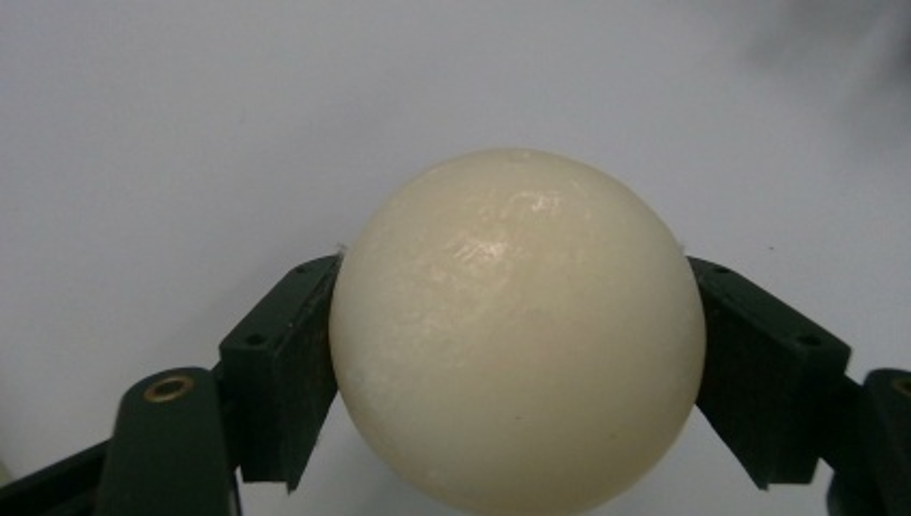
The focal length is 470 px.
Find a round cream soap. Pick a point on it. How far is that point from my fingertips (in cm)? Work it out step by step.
Where the fingertips would meet: pixel (495, 289), depth ≈ 11.4 cm
Round cream soap: pixel (516, 327), depth ≈ 6.7 cm
Ahead = object depth − fingertip depth = 6.7 − 11.4 = -4.7 cm
Right of the fingertips ≈ -0.1 cm
Down from the fingertips ≈ 0.3 cm
Distance = √(ahead² + right² + down²) = √((-4.7)² + (-0.1)² + 0.3²) = 4.7 cm
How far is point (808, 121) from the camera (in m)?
0.203
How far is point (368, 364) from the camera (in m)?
0.072
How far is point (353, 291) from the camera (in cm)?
7.6
